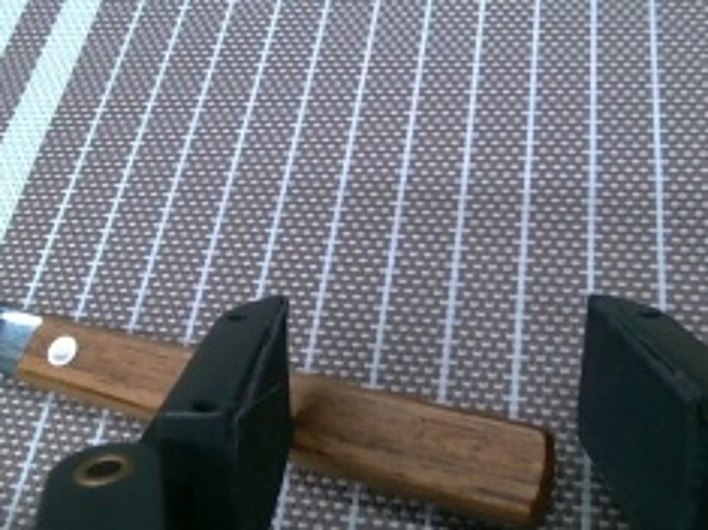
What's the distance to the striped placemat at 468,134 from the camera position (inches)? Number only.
5.6
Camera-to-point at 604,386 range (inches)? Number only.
3.3
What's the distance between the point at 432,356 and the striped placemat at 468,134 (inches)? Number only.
2.0
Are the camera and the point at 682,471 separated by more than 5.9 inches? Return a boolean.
false
